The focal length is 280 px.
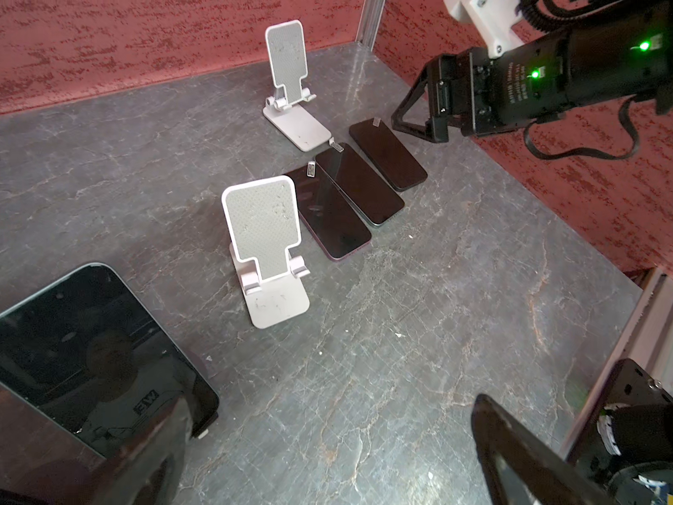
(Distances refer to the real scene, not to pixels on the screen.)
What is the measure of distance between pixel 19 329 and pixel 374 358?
11.00 inches

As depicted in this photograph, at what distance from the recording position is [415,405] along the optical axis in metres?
0.301

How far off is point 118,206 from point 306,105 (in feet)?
1.098

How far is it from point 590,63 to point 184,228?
401mm

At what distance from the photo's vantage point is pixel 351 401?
0.290 meters

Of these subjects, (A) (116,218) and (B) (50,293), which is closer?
(B) (50,293)

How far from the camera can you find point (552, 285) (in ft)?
1.379

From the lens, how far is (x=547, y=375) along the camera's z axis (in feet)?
1.144

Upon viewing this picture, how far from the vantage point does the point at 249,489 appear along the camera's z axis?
9.47 inches

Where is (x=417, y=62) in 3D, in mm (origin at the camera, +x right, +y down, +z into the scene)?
(184, -404, 644)

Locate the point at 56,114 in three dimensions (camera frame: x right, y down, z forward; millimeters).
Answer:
(-394, -181, 388)

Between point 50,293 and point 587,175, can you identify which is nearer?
point 50,293

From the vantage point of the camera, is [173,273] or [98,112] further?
[98,112]

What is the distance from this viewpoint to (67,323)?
16.2 cm

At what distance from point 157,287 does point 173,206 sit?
10.4 cm

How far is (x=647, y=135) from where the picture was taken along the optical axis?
1.393 ft

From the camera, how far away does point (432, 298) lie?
0.368 metres
